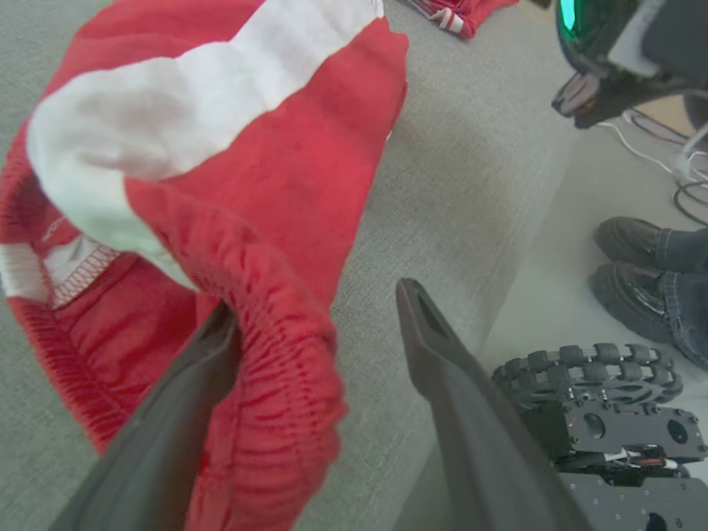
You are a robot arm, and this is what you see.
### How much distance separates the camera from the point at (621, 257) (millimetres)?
The distance between the lens and the point at (621, 257) is 738 mm.

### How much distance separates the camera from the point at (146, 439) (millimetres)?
The distance between the lens and the point at (146, 439) is 58 mm.

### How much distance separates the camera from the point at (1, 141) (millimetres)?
The distance between the lens and the point at (1, 141) is 141 mm.

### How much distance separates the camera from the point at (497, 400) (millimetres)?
The distance between the lens and the point at (497, 400) is 70 mm.

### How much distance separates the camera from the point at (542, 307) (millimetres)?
The distance between the lens and the point at (542, 307) is 671 mm.

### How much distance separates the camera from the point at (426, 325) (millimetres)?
The distance between the lens and the point at (426, 325) is 89 mm.

